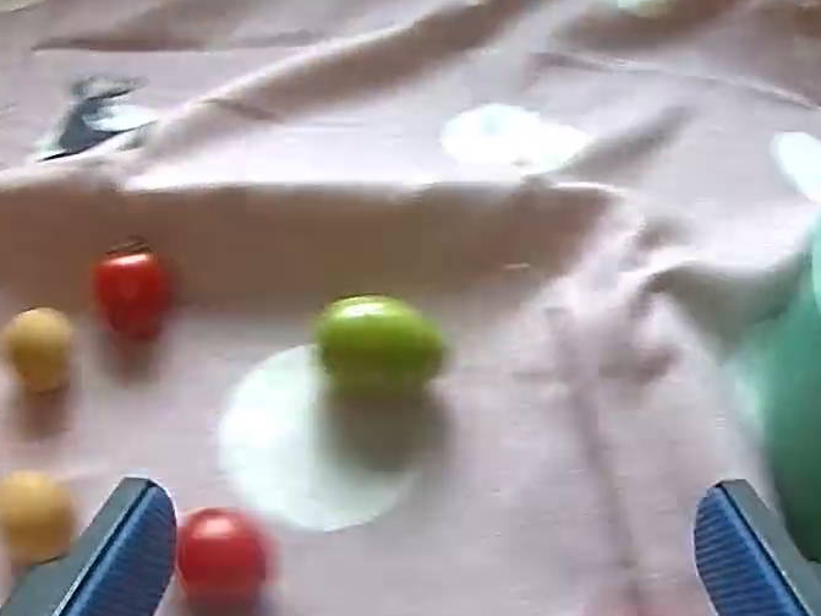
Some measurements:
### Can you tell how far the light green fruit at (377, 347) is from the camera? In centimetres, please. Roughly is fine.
Around 24 cm.

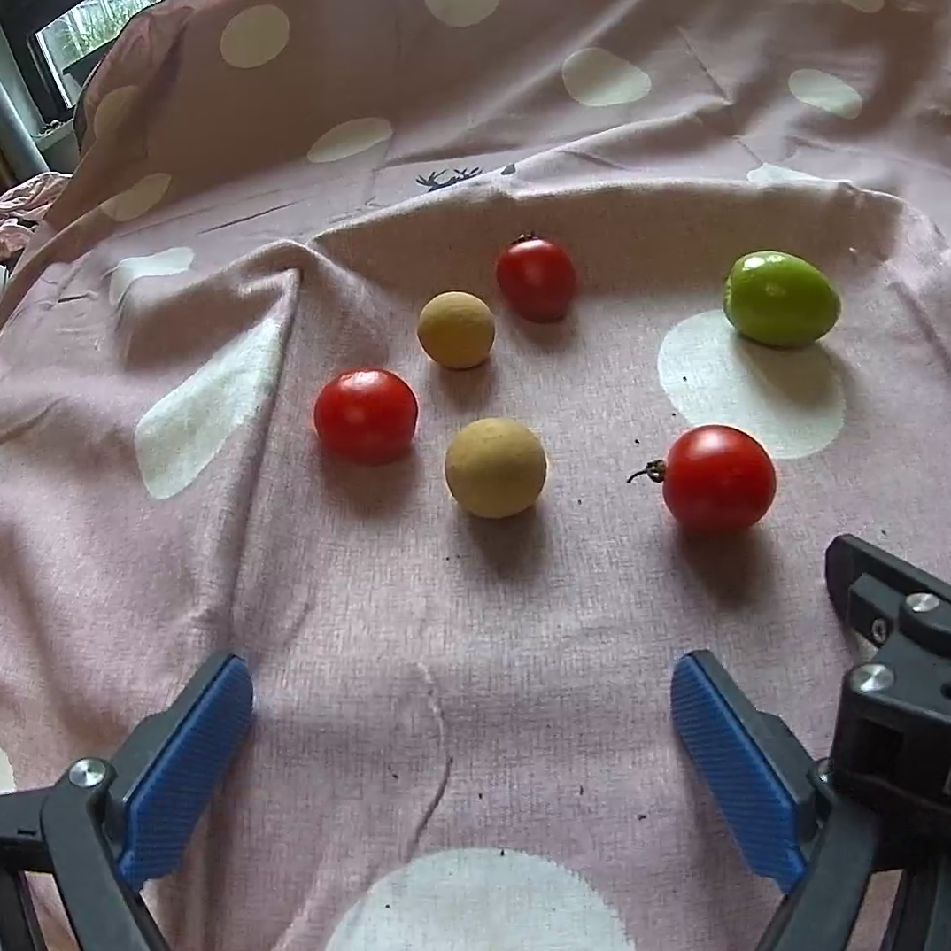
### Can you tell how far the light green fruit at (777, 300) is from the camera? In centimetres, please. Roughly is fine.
Around 15 cm.

